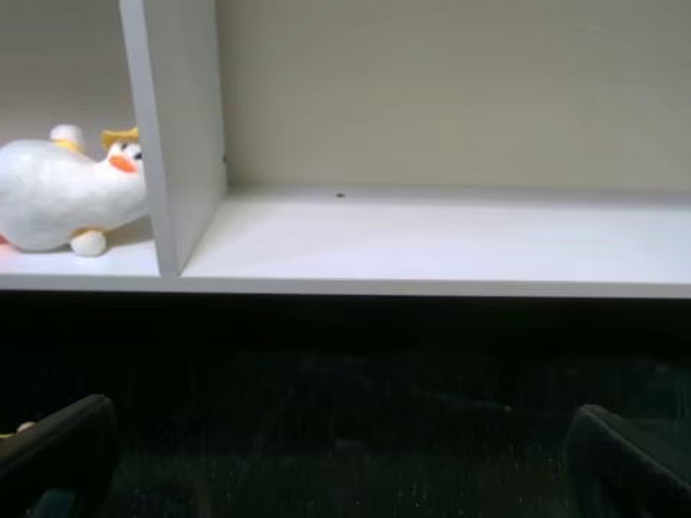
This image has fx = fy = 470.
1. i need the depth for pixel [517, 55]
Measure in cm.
43.5
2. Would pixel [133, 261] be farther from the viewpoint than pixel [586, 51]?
No.
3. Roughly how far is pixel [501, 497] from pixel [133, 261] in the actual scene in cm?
28.3
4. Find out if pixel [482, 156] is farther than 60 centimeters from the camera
No.
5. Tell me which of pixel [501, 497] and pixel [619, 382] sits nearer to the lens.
pixel [501, 497]
